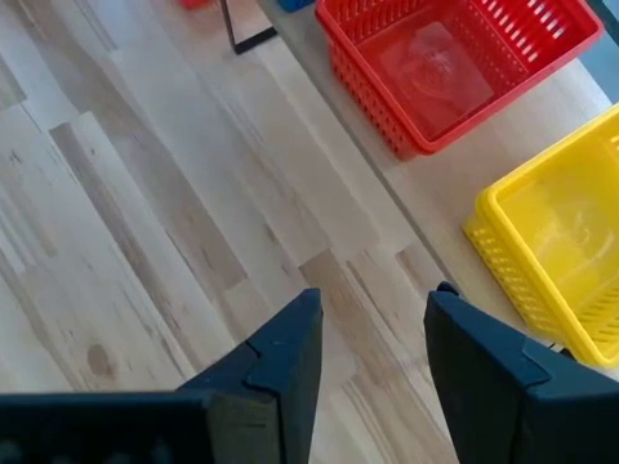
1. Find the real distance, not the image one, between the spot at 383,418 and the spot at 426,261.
6.5 in
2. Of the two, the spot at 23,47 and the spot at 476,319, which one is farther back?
the spot at 23,47
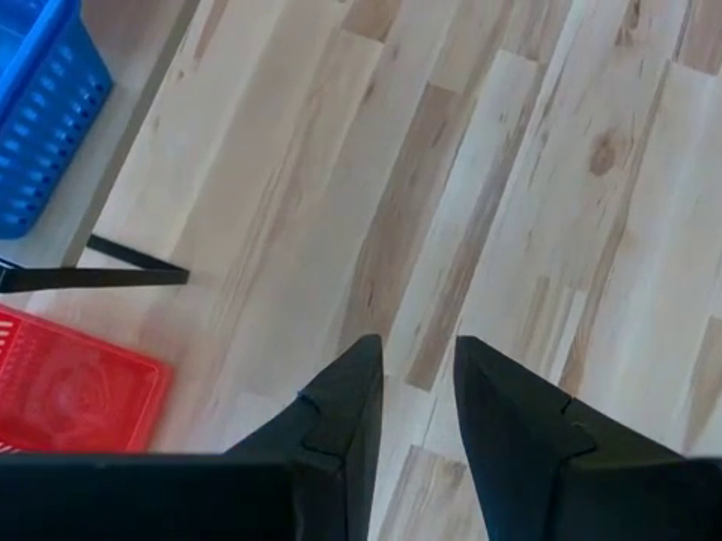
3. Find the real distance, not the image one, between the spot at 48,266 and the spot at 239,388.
6.8 in
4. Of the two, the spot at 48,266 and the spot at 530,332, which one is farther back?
the spot at 530,332
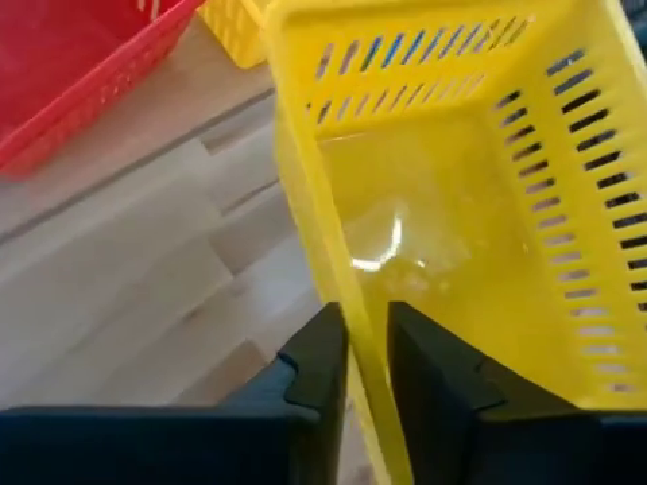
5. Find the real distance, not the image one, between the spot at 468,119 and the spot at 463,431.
7.4 in
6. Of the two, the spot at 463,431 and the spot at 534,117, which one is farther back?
the spot at 534,117
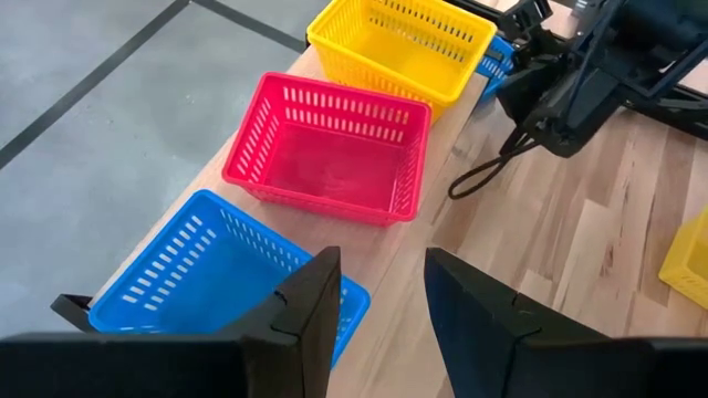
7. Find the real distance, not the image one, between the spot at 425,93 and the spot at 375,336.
11.0 in
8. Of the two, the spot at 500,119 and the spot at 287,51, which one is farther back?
the spot at 287,51
